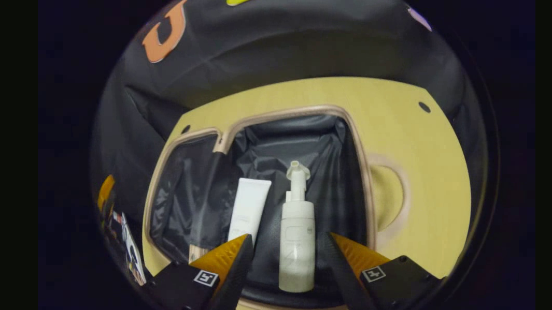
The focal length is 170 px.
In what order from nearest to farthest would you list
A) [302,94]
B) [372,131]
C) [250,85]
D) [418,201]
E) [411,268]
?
[411,268] < [418,201] < [372,131] < [302,94] < [250,85]

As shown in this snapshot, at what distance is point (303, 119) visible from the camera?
31.3cm

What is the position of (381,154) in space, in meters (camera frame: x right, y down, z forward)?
(0.200, -0.008, 0.281)

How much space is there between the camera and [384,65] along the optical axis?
447mm

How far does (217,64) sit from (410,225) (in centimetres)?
69.7

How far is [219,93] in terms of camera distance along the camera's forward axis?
2.057 ft

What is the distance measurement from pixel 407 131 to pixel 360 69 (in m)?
0.348

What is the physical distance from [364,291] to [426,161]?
1.084 ft

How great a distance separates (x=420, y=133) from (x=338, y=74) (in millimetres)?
378

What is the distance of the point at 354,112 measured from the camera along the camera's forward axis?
0.362m

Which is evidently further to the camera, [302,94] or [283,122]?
[302,94]

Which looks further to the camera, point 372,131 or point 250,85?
point 250,85

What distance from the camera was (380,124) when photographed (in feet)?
1.060

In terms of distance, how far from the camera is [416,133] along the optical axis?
0.284 meters

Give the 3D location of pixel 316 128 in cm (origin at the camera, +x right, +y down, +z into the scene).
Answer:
(7.6, -5.8, 31.3)

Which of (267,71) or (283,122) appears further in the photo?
(267,71)

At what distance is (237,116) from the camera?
50.2cm

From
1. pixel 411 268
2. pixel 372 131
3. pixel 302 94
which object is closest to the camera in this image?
pixel 411 268

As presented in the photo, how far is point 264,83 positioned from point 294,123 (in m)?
0.379

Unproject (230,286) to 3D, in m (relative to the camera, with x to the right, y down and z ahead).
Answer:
(-0.025, 0.075, 0.059)

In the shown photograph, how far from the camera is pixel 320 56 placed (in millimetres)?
476

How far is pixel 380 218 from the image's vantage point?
0.217 m

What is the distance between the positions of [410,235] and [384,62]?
61.7 cm
